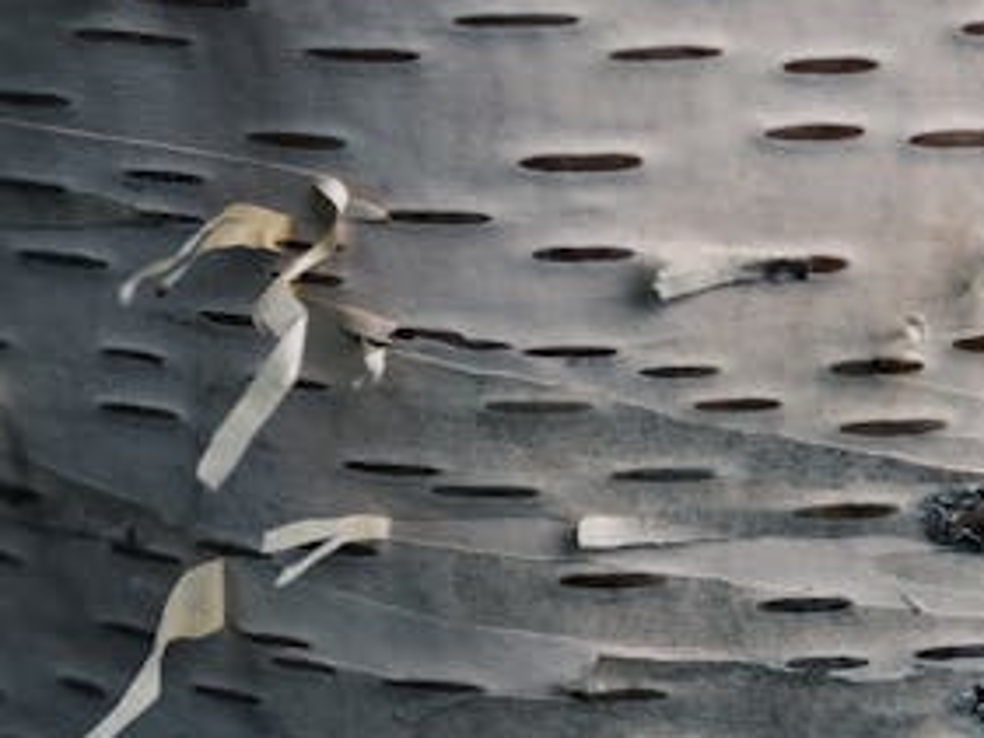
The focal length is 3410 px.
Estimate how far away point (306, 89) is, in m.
0.511
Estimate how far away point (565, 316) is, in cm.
50.9
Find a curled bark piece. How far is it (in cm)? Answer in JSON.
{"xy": [281, 355], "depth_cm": 51.1}
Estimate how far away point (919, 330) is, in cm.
50.5
